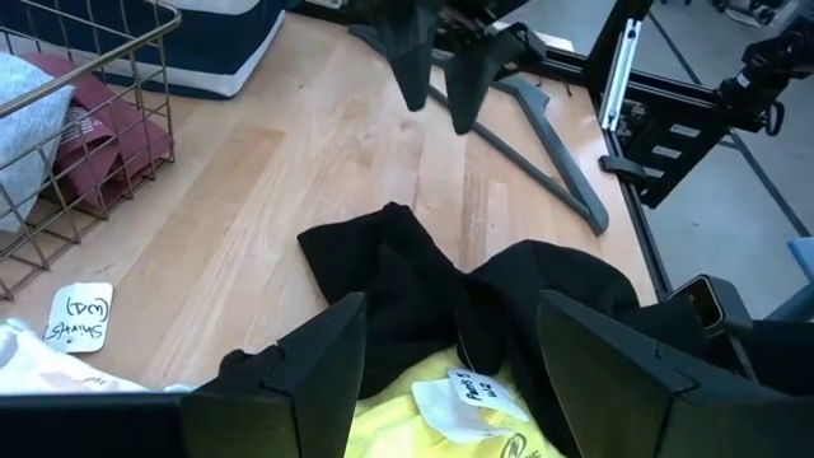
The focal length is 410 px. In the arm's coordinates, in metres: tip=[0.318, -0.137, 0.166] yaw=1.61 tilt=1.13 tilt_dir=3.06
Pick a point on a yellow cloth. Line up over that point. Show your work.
Yellow cloth: at (391, 433)
Going straight down, the gripper lands at: (378, 429)
Error right in the picture ≈ 0.006 m
Error up in the picture ≈ -0.001 m
Picture right, in the arm's axes = (cos(yaw), sin(yaw)) = (cos(1.61), sin(1.61)) = (-0.039, 0.999)
Picture up, in the arm's axes = (-sin(yaw), cos(yaw)) = (-0.999, -0.039)
Move = error right × picture right + error up × picture up = 0.006 × (-0.039, 0.999) + (-0.001) × (-0.999, -0.039) = (0.001, 0.006) m
New position = tip + move = (0.318, -0.137) + (0.001, 0.006) = (0.319, -0.131) m
Distance to move = √(0.001² + 0.006²) = 0.006 m
Lined up before the move (within 0.02 m)? 0.006 < 0.02, so yes
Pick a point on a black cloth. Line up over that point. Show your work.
Black cloth: at (439, 307)
Going straight down, the gripper lands at: (378, 429)
Error right in the picture ≈ 0.034 m
Error up in the picture ≈ 0.073 m
Picture right, in the arm's axes = (cos(yaw), sin(yaw)) = (cos(1.61), sin(1.61)) = (-0.039, 0.999)
Picture up, in the arm's axes = (-sin(yaw), cos(yaw)) = (-0.999, -0.039)
Move = error right × picture right + error up × picture up = 0.034 × (-0.039, 0.999) + 0.073 × (-0.999, -0.039) = (-0.074, 0.031) m
New position = tip + move = (0.318, -0.137) + (-0.074, 0.031) = (0.244, -0.106) m
Distance to move = √((-0.074)² + 0.031²) = 0.080 m
Lined up before the move (within 0.02 m)? 0.080 ≥ 0.02, so no
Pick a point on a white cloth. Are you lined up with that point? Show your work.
White cloth: at (34, 121)
Going straight down, the gripper lands at: (378, 429)
Error right in the picture ≈ -0.218 m
Error up in the picture ≈ 0.156 m
Picture right, in the arm's axes = (cos(yaw), sin(yaw)) = (cos(1.61), sin(1.61)) = (-0.039, 0.999)
Picture up, in the arm's axes = (-sin(yaw), cos(yaw)) = (-0.999, -0.039)
Move = error right × picture right + error up × picture up = -0.218 × (-0.039, 0.999) + 0.156 × (-0.999, -0.039) = (-0.147, -0.224) m
New position = tip + move = (0.318, -0.137) + (-0.147, -0.224) = (0.171, -0.361) m
Distance to move = √((-0.147)² + (-0.224)²) = 0.268 m
Lined up (within 0.02 m)? 0.268 ≥ 0.02, so no
